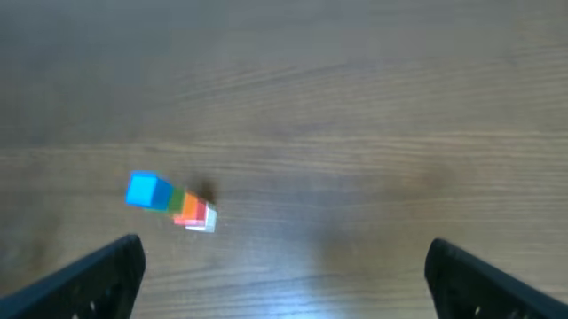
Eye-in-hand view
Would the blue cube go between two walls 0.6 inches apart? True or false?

False.

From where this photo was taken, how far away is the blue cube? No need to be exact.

10 inches.

